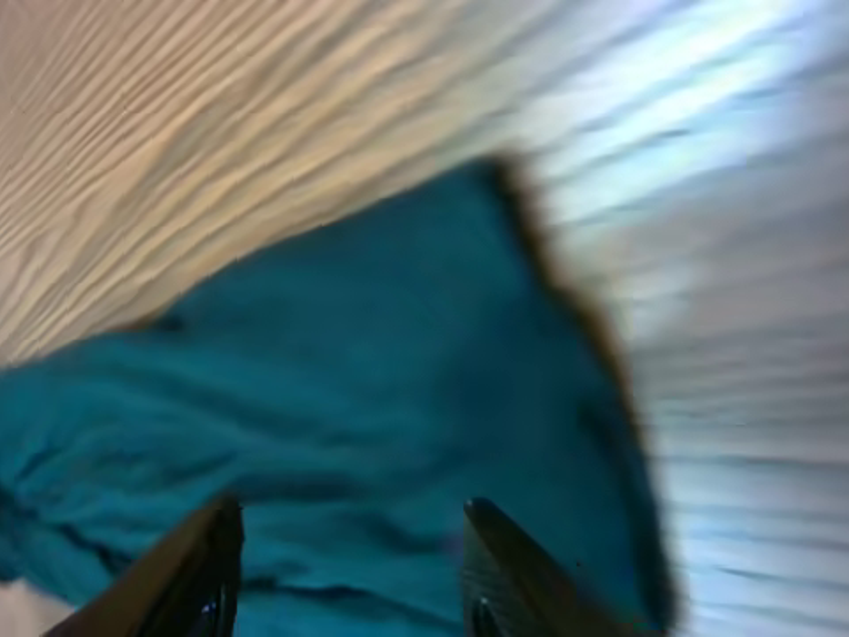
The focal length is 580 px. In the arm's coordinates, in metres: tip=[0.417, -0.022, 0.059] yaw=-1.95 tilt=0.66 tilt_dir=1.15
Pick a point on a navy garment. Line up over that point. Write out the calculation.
Navy garment: at (368, 383)
Spot straight below the gripper: (509, 374)
Gap right in the picture ~ -0.043 m
Gap up in the picture ~ -0.017 m
Picture right, in the arm's axes = (cos(yaw), sin(yaw)) = (cos(-1.95), sin(-1.95)) = (-0.370, -0.929)
Picture up, in the arm's axes = (-sin(yaw), cos(yaw)) = (0.929, -0.370)
Move = gap right * picture right + gap up * picture up = -0.043 * (-0.370, -0.929) + (-0.017) * (0.929, -0.370) = (0.000, 0.046) m
Goal = tip + move = (0.417, -0.022) + (0.000, 0.046) = (0.417, 0.024) m
Distance to move = sqrt(0.000**2 + 0.046**2) = 0.046 m
Lined up to begin with (within 0.02 m)? 0.046 >= 0.02, so no
